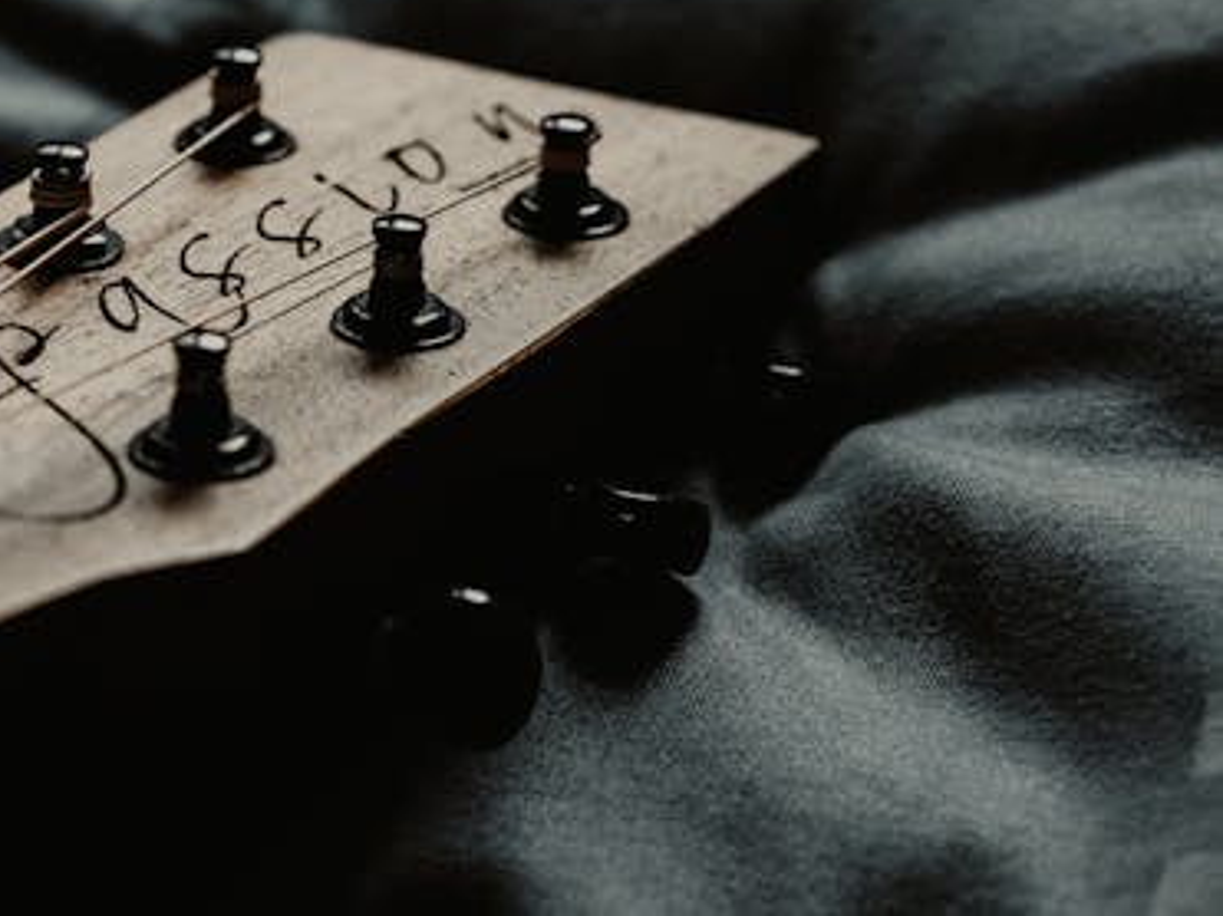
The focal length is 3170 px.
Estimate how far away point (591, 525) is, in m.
0.394
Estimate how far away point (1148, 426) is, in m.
0.405
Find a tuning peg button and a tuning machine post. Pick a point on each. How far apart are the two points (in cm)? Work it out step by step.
Tuning peg button: pixel (459, 667), depth ≈ 35.8 cm
Tuning machine post: pixel (202, 423), depth ≈ 37.3 cm
Gap in the image plane ≈ 4.1 cm
Depth gap = 37.3 - 35.8 = 1.5 cm
Distance = √(gap in the image plane² + depth gap²) = √(4.1² + 1.5²) = 4.4 cm
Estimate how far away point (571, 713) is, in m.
0.381
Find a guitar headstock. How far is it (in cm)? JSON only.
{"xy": [245, 275], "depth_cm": 41.9}
